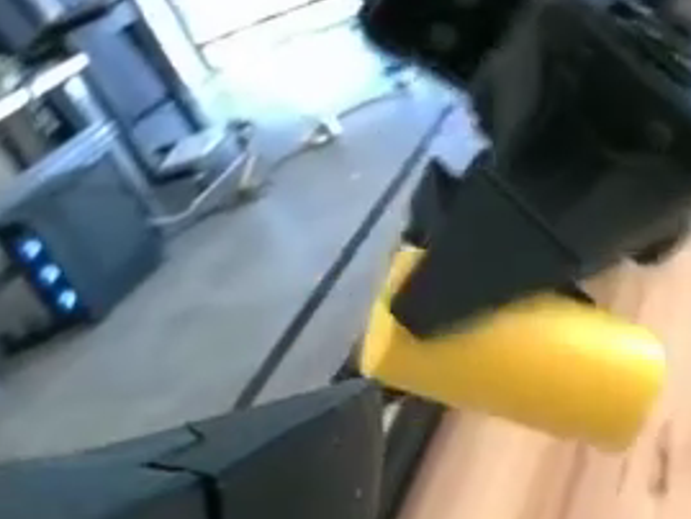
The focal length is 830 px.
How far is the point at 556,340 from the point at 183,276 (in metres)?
3.363

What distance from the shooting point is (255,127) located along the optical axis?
4426 millimetres

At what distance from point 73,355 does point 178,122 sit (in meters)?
1.563

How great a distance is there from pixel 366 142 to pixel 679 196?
3694 mm

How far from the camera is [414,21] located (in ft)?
0.803

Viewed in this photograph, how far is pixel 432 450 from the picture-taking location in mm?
494

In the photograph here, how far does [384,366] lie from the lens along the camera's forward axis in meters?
0.176

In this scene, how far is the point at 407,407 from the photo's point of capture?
20.36 inches

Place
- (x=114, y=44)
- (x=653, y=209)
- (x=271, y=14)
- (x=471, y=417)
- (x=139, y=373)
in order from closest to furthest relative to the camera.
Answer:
(x=653, y=209)
(x=471, y=417)
(x=139, y=373)
(x=114, y=44)
(x=271, y=14)

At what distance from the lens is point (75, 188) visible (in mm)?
3523

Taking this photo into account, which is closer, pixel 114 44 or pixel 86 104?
pixel 86 104

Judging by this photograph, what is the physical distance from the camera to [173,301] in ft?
10.771

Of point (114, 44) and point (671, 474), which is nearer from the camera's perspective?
point (671, 474)

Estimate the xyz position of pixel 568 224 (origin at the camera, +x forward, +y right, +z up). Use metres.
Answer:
(0.169, 0.047, 0.007)

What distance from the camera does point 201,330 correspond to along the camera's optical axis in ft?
9.687

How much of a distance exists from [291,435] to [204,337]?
284.1 cm

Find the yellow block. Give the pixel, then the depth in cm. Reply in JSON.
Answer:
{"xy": [512, 358], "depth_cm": 17.2}

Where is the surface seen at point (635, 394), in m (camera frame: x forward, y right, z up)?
(0.173, 0.063, -0.029)
